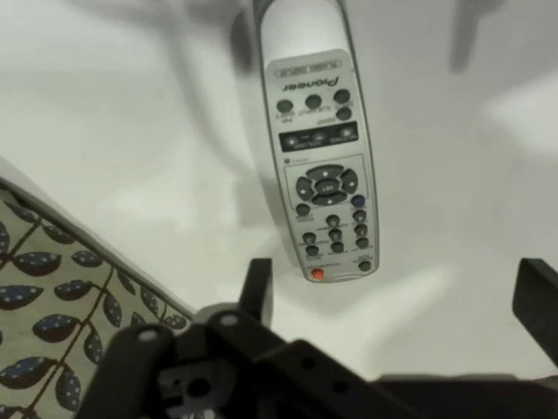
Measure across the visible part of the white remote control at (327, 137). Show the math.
True size: about 4.5 cm
Endpoints: (271, 147), (368, 130)
Size in the image = sqrt((368 - 271)^2 + (147 - 130)^2) = 98 px
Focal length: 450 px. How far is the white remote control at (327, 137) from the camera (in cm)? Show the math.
Depth = focal length * true size / size in the image = 450 * 4.5 / 98 = 20.7 cm
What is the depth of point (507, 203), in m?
0.258
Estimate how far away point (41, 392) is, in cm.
20.7
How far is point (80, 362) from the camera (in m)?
0.221
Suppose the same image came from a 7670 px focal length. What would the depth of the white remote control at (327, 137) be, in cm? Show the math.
Depth = focal length * true size / size in the image = 7670 * 4.5 / 98 = 352.2 cm
